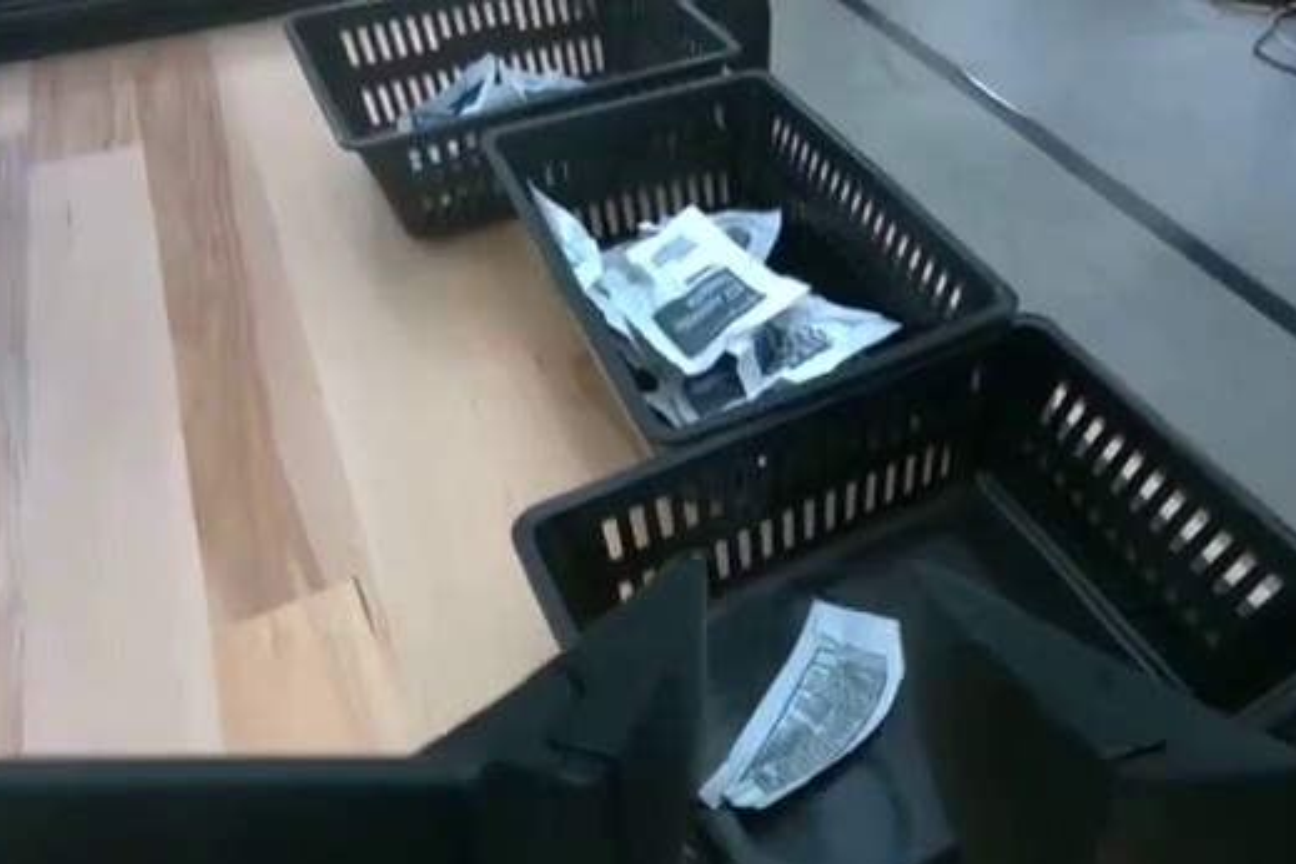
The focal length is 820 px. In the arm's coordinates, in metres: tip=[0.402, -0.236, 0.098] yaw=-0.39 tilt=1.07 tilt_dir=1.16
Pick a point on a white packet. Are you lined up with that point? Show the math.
White packet: at (822, 707)
Going straight down, the gripper lands at: (760, 826)
Offset right in the picture: about 0.015 m
Offset up in the picture: about 0.024 m
Picture right, in the arm's axes = (cos(yaw), sin(yaw)) = (cos(-0.39), sin(-0.39)) = (0.925, -0.380)
Picture up, in the arm's axes = (-sin(yaw), cos(yaw)) = (0.380, 0.925)
Move = offset right * picture right + offset up * picture up = 0.015 * (0.925, -0.380) + 0.024 * (0.380, 0.925) = (0.023, 0.017) m
Target = tip + move = (0.402, -0.236) + (0.023, 0.017) = (0.425, -0.219) m
Length of the move = sqrt(0.023^2 + 0.017^2) = 0.029 m
Lined up (within 0.02 m)? 0.029 >= 0.02, so no
